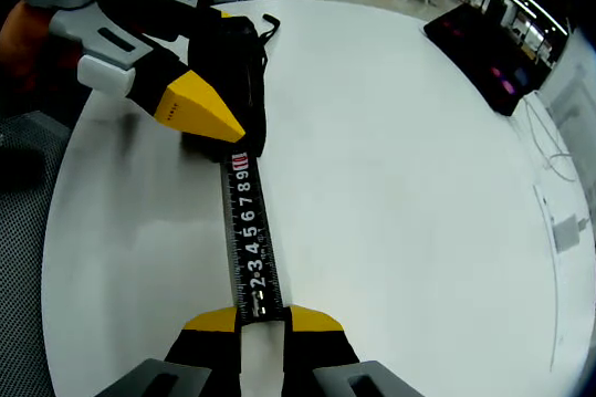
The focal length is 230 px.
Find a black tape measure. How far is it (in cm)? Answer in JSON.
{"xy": [252, 263], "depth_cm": 11.7}
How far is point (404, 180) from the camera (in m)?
0.158
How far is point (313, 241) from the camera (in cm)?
14.2
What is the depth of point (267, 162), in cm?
16.8
